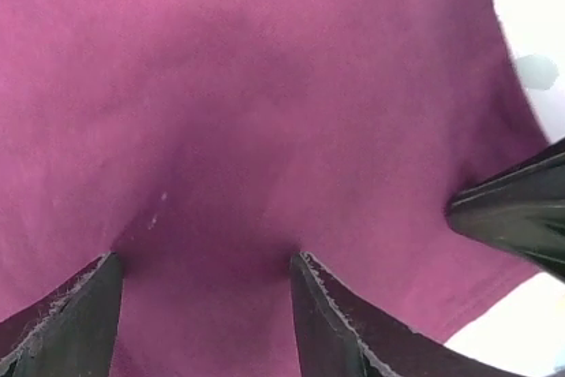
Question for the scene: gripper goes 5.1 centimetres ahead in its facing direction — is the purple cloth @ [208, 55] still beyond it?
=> No
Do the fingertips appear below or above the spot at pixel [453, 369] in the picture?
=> Above
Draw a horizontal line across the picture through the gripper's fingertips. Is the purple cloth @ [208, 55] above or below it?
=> Above
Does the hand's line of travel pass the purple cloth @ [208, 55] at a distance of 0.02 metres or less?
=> No
